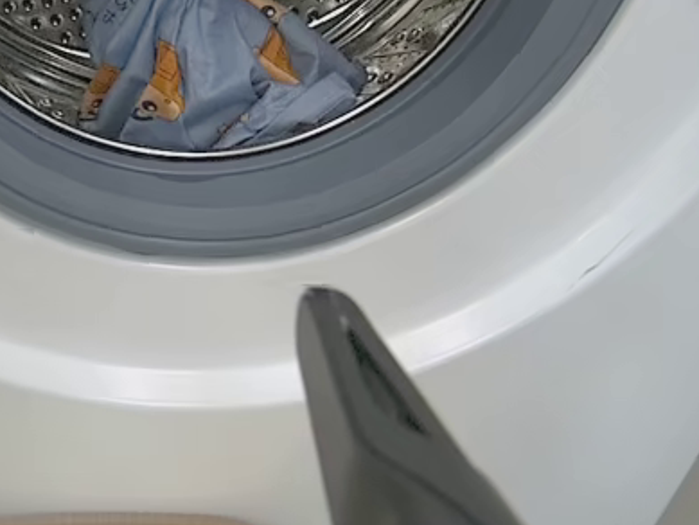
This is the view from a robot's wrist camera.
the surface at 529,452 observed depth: 479 millimetres
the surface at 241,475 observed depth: 453 millimetres
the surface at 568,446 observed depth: 482 millimetres
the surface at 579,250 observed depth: 413 millimetres
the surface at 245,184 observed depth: 390 millimetres
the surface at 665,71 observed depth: 373 millimetres
